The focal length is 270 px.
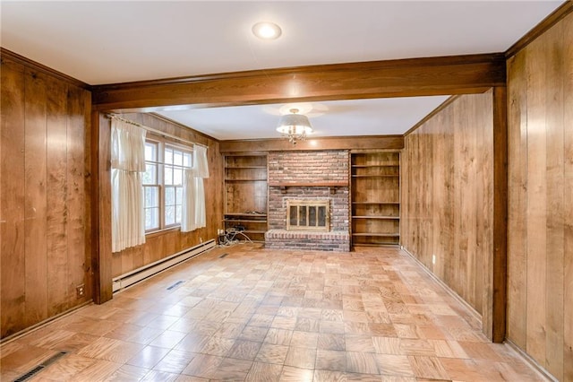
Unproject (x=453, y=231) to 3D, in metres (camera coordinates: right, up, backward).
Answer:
(2.06, -0.50, -3.28)

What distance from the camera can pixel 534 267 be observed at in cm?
197

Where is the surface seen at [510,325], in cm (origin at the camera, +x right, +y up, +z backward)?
(187, -112, -222)

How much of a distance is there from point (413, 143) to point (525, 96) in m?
3.02

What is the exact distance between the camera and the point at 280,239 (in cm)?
598

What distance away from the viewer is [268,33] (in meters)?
1.97

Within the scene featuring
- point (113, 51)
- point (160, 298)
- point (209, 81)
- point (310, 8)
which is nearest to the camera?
point (310, 8)

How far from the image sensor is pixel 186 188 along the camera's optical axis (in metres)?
5.02

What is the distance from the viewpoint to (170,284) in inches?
147

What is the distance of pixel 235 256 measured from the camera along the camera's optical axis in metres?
5.24

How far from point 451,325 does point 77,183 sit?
13.7ft

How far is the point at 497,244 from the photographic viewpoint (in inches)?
90.4

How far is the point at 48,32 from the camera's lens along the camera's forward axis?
1989 mm

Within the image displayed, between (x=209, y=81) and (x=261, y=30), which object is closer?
(x=261, y=30)

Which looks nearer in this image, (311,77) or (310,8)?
(310,8)

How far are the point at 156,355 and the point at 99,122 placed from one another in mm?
2566

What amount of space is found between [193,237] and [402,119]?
444cm

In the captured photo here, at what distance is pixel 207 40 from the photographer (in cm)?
209

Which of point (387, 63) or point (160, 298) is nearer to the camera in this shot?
point (387, 63)

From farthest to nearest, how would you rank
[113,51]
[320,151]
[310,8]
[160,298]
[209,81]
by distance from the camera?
[320,151] → [160,298] → [209,81] → [113,51] → [310,8]

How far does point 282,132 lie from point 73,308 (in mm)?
3251

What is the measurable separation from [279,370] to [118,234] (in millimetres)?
2683

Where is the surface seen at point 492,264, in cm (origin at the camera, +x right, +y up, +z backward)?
(180, -64, -232)
